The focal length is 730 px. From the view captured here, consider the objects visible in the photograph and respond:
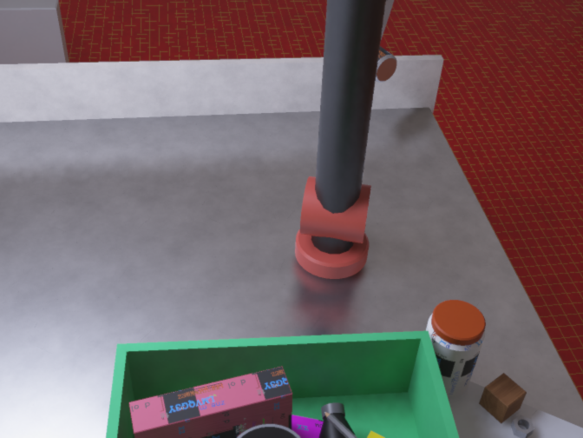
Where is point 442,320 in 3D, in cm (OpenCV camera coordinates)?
(19.9, 13.4, 95.4)

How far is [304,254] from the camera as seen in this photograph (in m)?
1.181

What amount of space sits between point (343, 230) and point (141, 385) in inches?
15.00

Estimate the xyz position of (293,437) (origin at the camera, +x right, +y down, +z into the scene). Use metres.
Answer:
(0.002, 0.233, 0.776)

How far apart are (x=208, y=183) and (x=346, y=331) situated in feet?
1.389

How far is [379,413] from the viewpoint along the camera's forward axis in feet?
3.249

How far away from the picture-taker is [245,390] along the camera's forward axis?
0.839 metres

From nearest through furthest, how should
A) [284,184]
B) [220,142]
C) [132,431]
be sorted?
[132,431]
[284,184]
[220,142]

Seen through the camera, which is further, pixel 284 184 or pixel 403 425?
pixel 284 184

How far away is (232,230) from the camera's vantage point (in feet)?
4.151

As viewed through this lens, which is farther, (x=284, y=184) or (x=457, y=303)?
(x=284, y=184)

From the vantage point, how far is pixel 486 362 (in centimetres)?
106.8

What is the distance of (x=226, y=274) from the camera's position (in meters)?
1.185

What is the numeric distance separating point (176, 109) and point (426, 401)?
2.811 feet

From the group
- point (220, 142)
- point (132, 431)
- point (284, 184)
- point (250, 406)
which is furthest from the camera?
point (220, 142)

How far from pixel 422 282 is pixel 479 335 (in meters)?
0.258

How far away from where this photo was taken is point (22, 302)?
1.121 meters

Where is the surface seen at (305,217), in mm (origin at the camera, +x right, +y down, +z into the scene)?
(22, -2, 1128)

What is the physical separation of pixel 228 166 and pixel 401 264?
0.400 m

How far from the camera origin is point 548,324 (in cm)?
199.2

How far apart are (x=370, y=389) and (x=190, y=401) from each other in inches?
11.39

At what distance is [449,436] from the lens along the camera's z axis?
83.2cm

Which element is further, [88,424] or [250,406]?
[88,424]
